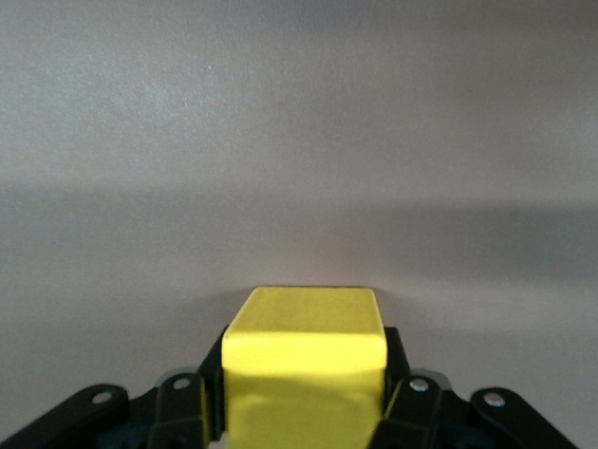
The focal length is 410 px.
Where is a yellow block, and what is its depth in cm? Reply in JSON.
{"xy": [306, 348], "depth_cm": 12.4}
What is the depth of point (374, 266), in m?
0.17
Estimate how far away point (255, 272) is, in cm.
16.8
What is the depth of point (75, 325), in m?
0.17
